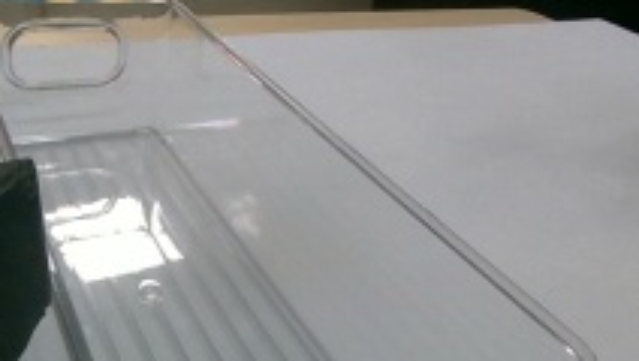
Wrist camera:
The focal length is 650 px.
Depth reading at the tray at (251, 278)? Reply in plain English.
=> It's roughly 0.250 meters from the lens.
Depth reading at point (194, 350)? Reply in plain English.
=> It's roughly 0.215 meters from the lens.
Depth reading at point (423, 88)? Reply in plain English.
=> It's roughly 0.461 meters from the lens.
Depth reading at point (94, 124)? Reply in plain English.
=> It's roughly 0.313 meters from the lens.
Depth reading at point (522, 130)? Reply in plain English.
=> It's roughly 0.425 meters from the lens.
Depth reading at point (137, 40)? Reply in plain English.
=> It's roughly 0.302 meters from the lens.
